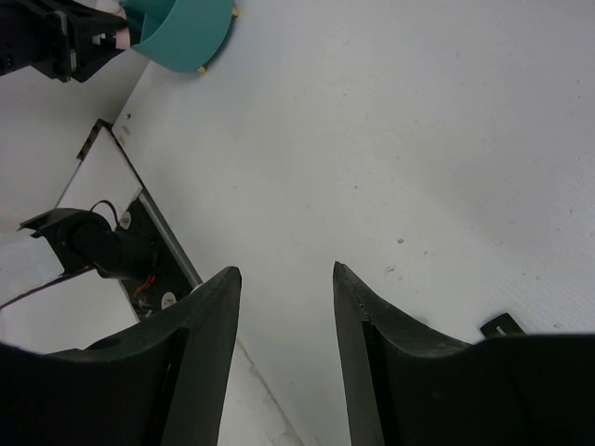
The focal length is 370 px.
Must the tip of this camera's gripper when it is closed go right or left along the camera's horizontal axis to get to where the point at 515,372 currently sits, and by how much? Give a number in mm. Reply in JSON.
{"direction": "right", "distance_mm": 24}

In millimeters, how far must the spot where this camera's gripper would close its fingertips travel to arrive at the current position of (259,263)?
270

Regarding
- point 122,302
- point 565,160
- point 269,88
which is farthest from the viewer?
point 122,302

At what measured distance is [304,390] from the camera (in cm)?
36.0

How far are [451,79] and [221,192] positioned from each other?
11.30 inches

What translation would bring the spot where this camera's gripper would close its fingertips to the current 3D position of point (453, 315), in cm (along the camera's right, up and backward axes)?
(12.9, -5.3, -14.6)

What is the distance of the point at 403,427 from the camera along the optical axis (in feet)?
0.200

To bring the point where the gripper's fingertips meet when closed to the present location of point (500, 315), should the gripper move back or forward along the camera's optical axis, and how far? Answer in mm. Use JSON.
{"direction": "forward", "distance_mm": 121}

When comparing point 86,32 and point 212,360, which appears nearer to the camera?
point 212,360

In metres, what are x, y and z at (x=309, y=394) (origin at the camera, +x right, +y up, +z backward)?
(0.010, -0.164, -0.356)

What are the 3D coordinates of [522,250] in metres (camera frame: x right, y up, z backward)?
(0.168, -0.019, -0.275)

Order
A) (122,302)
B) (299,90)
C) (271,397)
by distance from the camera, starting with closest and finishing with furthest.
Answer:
(271,397), (299,90), (122,302)

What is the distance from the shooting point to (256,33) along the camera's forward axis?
1.559 feet

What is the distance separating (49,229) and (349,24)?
1.288 feet

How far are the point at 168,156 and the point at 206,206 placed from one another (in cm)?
12.3

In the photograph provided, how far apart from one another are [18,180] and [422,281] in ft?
2.369

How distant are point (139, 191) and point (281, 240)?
11.27 inches

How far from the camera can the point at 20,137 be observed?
61.7 centimetres

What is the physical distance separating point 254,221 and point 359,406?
0.347 meters

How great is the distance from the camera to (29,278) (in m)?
0.380

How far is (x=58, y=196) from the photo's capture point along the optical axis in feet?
2.385

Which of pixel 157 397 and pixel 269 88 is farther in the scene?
pixel 269 88

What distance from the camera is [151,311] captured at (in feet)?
1.658

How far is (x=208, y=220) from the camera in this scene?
471mm

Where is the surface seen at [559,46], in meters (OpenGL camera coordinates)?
(0.201, 0.139, -0.281)

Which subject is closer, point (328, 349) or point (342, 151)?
point (328, 349)

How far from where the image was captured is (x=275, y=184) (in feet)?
1.373
